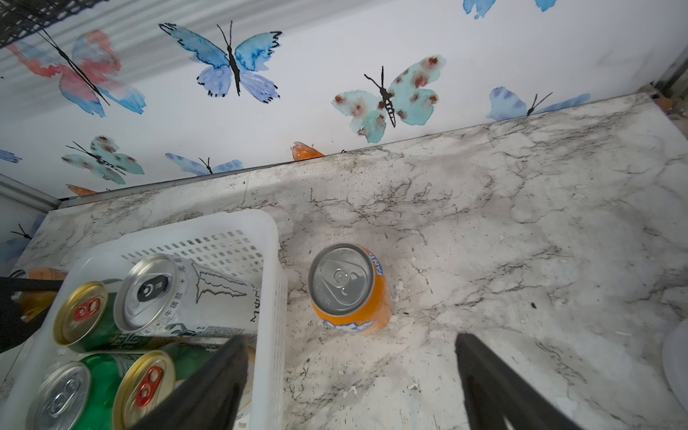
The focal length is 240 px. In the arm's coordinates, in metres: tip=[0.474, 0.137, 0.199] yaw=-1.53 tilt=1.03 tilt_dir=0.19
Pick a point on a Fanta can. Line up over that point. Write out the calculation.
Fanta can: pixel (354, 290)
Going straight down, the gripper lands at: (389, 363)
Error right in the picture ≈ -0.012 m
Error up in the picture ≈ 0.043 m
Picture right, in the arm's axes = (cos(yaw), sin(yaw)) = (cos(-1.53), sin(-1.53)) = (0.041, -0.999)
Picture up, in the arm's axes = (-sin(yaw), cos(yaw)) = (0.999, 0.041)
Move = error right × picture right + error up × picture up = -0.012 × (0.041, -0.999) + 0.043 × (0.999, 0.041) = (0.042, 0.014) m
New position = tip + move = (0.474, 0.137) + (0.042, 0.014) = (0.516, 0.151) m
Length of the move = √(0.042² + 0.014²) = 0.044 m
Lined up before the move (within 0.02 m)? 0.044 ≥ 0.02, so no
